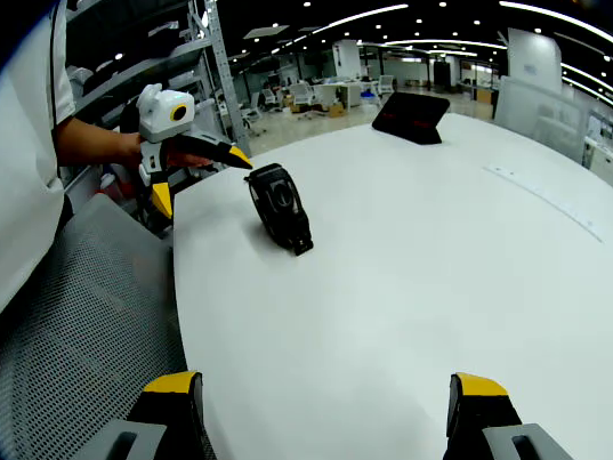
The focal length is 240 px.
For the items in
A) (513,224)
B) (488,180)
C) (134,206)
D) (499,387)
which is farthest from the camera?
(134,206)

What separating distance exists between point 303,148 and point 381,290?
1.553 feet

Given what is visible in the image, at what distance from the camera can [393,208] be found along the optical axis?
0.30 m

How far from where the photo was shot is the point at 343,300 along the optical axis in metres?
0.21

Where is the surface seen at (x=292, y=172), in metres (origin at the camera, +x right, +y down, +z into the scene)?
(-0.028, -0.112, 0.467)

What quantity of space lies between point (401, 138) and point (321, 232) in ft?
1.32

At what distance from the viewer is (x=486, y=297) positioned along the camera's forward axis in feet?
0.56

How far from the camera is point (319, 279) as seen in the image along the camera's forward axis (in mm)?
232

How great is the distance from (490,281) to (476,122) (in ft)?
2.46

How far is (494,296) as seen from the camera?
6.62 inches

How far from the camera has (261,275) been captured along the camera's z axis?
0.25m

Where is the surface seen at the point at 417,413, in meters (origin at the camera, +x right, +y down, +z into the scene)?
(0.073, 0.123, 0.116)

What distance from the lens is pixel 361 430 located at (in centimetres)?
11.6

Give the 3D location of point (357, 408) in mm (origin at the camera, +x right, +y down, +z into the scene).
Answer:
(33, 121, 130)

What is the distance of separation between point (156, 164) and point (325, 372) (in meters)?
0.33

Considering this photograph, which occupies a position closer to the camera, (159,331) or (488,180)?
(159,331)

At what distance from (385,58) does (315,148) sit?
20.005 feet

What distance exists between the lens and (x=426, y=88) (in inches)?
187.84

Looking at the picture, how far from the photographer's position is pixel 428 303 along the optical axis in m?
0.18

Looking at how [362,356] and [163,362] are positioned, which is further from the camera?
[163,362]

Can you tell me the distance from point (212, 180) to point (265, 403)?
1.732ft

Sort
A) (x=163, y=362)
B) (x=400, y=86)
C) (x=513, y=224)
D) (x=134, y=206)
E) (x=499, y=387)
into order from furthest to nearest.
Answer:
(x=400, y=86) → (x=134, y=206) → (x=513, y=224) → (x=163, y=362) → (x=499, y=387)

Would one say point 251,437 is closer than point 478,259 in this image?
Yes
